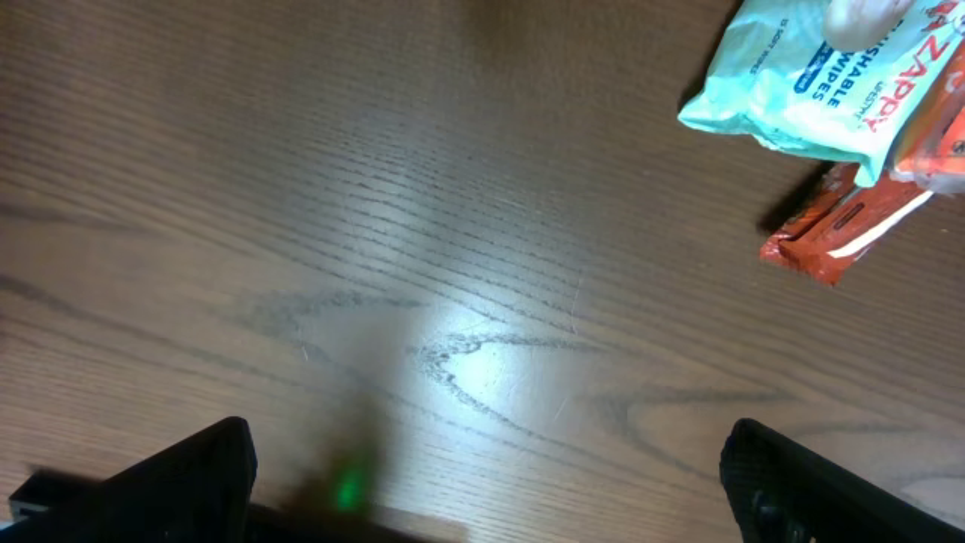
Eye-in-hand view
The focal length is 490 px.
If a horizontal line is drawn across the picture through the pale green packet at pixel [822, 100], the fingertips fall below it.
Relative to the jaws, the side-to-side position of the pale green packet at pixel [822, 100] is 12.8 cm to the right.
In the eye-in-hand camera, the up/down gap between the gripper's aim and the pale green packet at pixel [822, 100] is 5.0 cm up.
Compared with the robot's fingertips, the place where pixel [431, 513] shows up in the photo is lower.
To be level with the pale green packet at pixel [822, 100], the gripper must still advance 12.3 cm.
